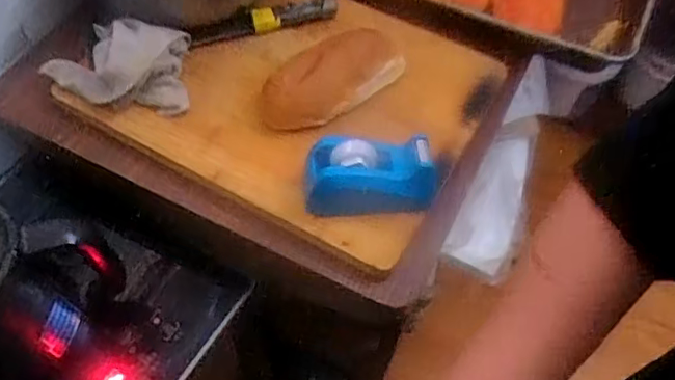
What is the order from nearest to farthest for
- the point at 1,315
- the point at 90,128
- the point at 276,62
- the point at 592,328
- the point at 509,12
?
the point at 592,328
the point at 1,315
the point at 90,128
the point at 276,62
the point at 509,12

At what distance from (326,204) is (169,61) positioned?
22.0 cm

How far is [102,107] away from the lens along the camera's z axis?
0.580 metres

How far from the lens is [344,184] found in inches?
20.02

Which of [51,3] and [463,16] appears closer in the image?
[51,3]

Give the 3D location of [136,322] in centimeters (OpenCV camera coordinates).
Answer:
(-19.8, 13.1, 58.6)

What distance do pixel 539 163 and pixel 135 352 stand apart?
816mm

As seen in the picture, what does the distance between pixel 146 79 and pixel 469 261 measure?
584 millimetres

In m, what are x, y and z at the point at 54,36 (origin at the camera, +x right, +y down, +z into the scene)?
(-0.303, -0.164, 0.637)

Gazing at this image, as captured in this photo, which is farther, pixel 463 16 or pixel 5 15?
pixel 463 16

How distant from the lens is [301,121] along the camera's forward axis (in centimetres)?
59.1

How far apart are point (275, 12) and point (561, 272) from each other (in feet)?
1.410

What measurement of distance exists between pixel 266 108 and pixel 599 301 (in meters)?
0.357

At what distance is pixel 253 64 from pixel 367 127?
140 millimetres

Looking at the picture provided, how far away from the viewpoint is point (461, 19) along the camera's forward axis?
2.289 feet

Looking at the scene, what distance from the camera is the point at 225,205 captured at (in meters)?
0.551

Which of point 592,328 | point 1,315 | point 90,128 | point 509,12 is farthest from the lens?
point 509,12

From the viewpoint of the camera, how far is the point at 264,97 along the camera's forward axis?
0.586 meters

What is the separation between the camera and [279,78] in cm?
57.9

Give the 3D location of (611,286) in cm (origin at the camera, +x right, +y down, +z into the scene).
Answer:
(16.2, 5.7, 35.1)

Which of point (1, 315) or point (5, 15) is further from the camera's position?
point (5, 15)

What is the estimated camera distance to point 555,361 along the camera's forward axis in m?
0.353

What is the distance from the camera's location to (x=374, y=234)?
21.08 inches
